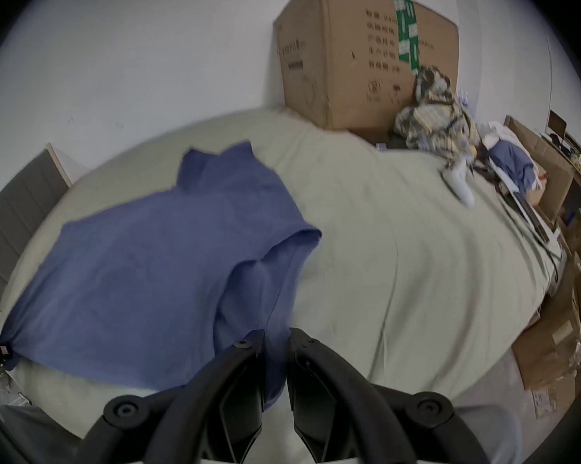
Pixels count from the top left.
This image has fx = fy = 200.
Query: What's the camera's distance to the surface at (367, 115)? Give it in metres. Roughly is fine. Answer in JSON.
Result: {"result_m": 0.50}
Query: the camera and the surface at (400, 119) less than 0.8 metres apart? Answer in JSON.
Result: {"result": true}
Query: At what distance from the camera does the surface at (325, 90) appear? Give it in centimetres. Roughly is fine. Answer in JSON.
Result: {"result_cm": 45}
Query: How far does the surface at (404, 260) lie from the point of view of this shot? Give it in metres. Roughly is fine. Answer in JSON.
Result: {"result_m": 0.20}
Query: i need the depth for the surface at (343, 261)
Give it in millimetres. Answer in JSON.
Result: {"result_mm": 205}
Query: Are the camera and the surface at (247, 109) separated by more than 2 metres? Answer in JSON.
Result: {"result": false}
